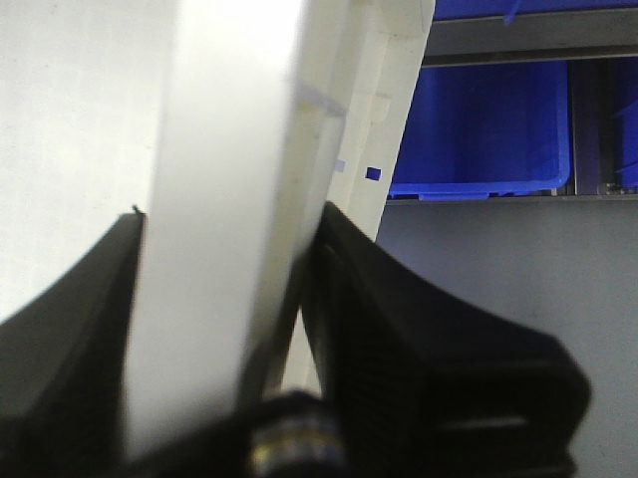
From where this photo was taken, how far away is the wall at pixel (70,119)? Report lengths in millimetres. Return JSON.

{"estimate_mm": 305}

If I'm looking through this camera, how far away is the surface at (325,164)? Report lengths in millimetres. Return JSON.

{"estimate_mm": 97}

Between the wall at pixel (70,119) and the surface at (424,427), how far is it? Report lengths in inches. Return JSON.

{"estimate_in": 12.1}

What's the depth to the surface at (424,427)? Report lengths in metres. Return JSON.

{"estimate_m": 0.061}

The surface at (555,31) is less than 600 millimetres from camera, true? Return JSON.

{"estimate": true}

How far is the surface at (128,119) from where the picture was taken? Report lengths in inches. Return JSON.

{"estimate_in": 11.9}

